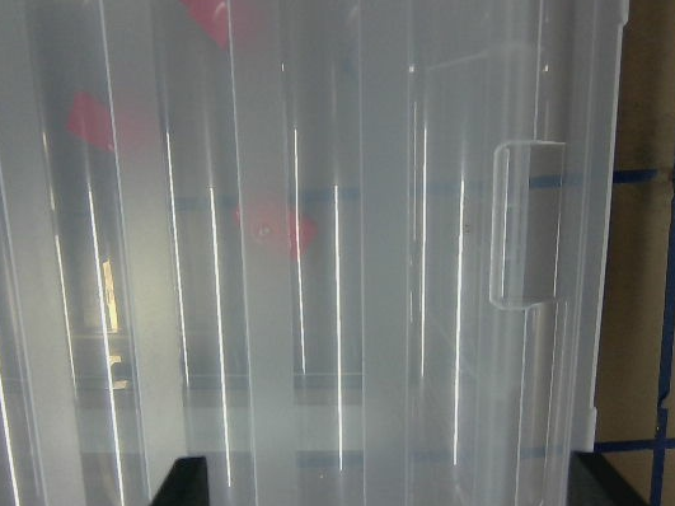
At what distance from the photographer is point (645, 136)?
0.46 metres

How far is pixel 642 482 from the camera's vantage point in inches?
20.61

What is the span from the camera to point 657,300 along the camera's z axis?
0.49m

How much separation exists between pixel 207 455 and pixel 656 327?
381 millimetres

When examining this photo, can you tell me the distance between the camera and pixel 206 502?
14.6cm

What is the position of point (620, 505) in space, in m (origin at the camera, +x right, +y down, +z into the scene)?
(0.057, 0.051, 0.118)

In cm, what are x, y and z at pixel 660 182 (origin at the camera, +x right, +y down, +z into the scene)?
(25.8, -5.7, 46.6)

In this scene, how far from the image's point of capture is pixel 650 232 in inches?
18.67

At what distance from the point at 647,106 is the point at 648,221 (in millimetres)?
92

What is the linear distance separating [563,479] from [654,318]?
7.06 inches

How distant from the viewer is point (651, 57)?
0.45 m

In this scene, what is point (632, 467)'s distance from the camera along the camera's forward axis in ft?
1.71

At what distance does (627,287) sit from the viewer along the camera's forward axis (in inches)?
19.07

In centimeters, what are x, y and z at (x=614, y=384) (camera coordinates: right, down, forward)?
(23.9, 11.3, 50.3)

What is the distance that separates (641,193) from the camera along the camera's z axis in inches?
18.41
